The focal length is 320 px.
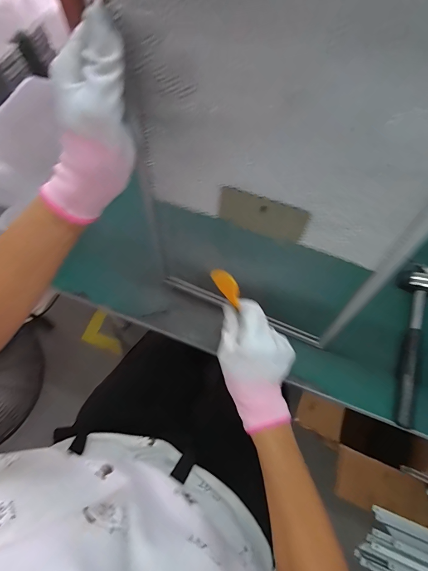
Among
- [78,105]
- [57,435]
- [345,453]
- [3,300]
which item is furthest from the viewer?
[345,453]

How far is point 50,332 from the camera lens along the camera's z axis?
1.178 m

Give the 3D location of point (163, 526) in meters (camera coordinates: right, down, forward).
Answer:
(-0.042, 0.200, 0.266)

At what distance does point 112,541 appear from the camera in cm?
21.9

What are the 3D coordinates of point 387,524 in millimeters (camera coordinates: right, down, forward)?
(275, 380, 509)

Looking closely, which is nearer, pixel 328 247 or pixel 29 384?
pixel 328 247

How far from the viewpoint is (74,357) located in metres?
1.156

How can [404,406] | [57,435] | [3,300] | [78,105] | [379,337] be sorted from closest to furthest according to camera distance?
1. [78,105]
2. [3,300]
3. [404,406]
4. [379,337]
5. [57,435]

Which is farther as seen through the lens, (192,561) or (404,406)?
(404,406)

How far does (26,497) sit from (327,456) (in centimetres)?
86.4

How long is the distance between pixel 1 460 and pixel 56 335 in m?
0.979

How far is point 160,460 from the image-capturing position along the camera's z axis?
476 mm

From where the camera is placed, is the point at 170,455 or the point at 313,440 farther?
the point at 313,440

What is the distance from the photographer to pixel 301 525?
12.74 inches

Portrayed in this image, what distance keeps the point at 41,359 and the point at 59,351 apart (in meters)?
0.220

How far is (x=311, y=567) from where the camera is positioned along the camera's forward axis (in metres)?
0.302

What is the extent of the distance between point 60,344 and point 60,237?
1.006 meters

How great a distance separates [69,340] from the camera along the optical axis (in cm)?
116.7

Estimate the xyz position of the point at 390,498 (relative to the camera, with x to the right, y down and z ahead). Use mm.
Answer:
(435, 524, 790)

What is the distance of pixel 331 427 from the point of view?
2.943 ft

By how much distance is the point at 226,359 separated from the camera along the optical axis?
1.229ft

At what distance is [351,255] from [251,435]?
230 mm

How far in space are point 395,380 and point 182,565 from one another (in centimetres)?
33.2
